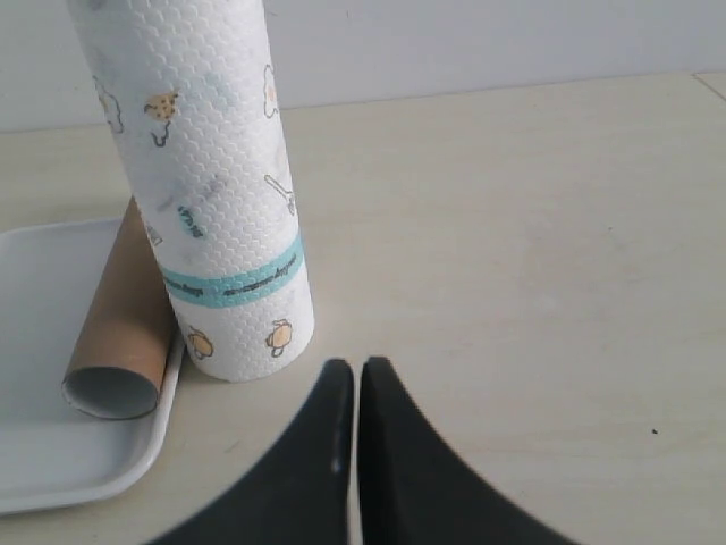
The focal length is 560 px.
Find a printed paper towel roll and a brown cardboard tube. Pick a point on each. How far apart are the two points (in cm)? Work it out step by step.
Printed paper towel roll: at (205, 183), depth ~ 26.0 cm
Brown cardboard tube: at (123, 329), depth ~ 32.0 cm
Offset across the image ~ 9.9 cm
Depth offset = 32.0 - 26.0 = 6.0 cm
Total distance = sqrt(offset across the image**2 + depth offset**2) = sqrt(9.9**2 + 6.0**2) = 11.6 cm
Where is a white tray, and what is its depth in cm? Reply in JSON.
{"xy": [45, 455], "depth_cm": 31.3}
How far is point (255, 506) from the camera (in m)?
0.065
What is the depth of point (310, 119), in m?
0.640
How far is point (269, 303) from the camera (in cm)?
31.3
